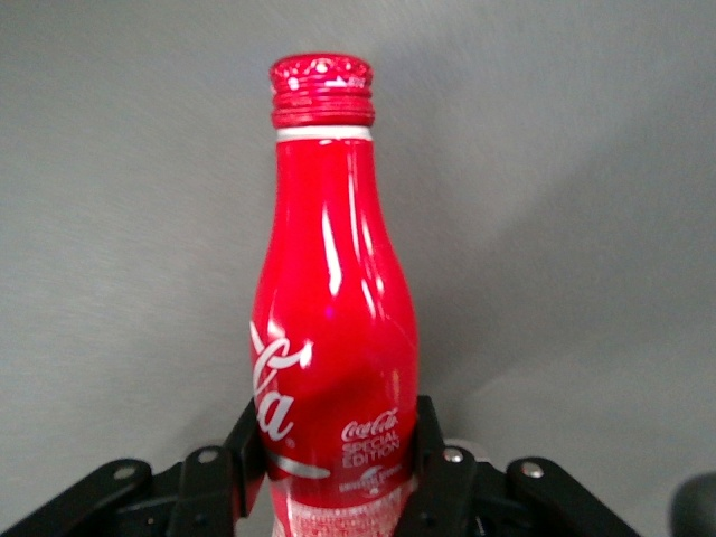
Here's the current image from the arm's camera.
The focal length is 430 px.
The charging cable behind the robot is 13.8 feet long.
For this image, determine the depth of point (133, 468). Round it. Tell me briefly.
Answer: I'd say 4 in.
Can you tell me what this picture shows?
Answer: A red Coca-Cola special edition bottle is held between black gripper fingers against a plain grey background.
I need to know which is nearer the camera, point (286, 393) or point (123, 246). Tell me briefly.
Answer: Pretty sure it's point (286, 393).
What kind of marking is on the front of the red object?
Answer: White lettering and logos
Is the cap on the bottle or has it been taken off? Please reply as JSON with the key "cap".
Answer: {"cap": "on"}
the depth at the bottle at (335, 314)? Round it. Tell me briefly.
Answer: It's 4 in away.
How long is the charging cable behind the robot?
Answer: The charging cable is 13.8 feet long.
